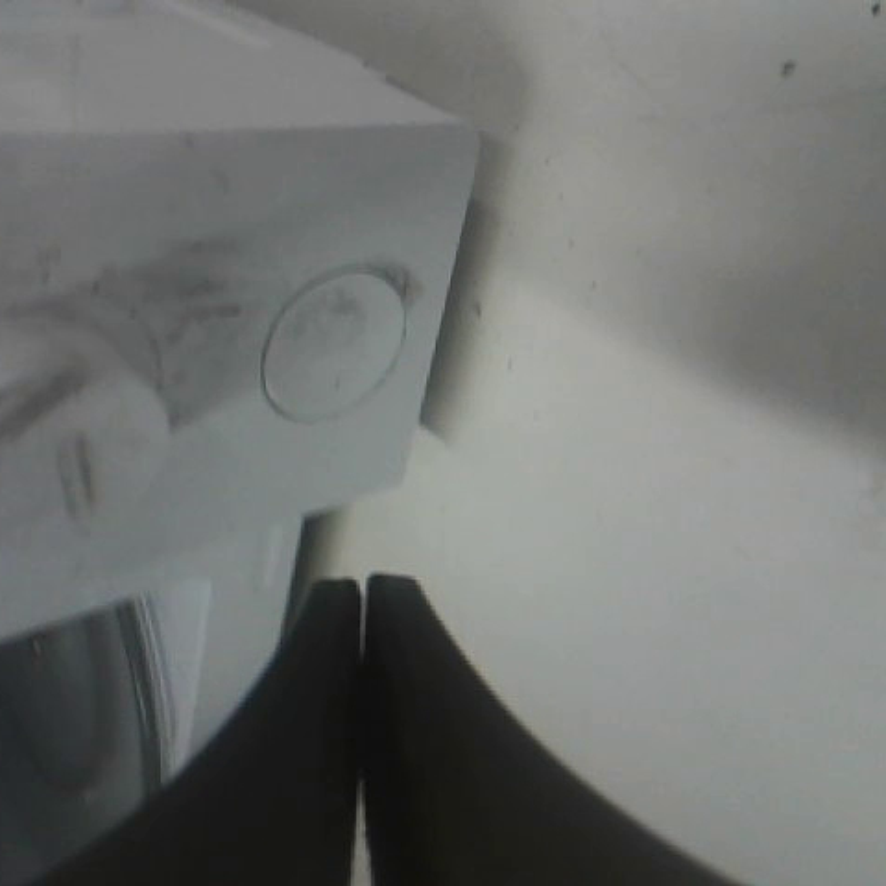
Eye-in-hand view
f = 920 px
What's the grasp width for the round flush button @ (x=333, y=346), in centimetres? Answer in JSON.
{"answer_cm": 3.4}

